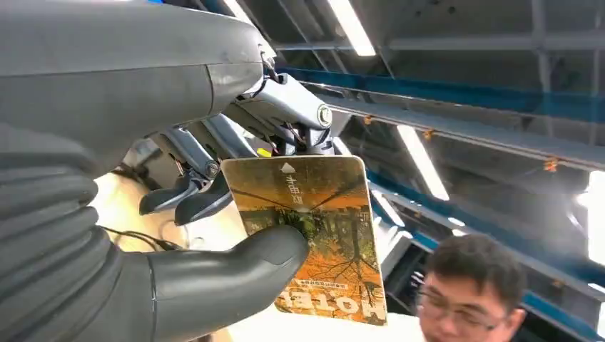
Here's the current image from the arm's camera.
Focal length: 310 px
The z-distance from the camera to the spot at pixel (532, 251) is 3.70 meters.
